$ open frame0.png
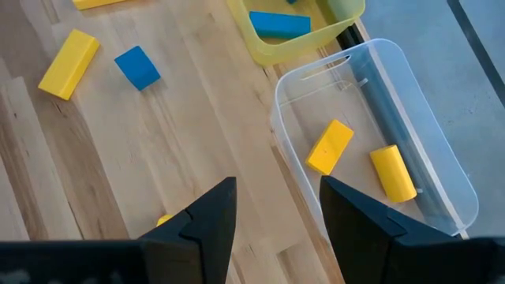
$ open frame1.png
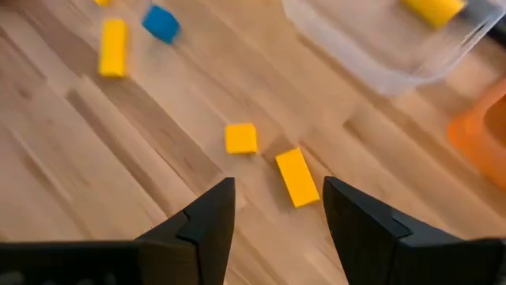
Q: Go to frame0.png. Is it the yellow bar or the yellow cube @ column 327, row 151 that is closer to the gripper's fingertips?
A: yellow cube
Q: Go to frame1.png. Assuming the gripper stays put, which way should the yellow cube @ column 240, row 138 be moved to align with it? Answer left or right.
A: right
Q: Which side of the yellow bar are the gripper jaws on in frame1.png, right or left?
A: left
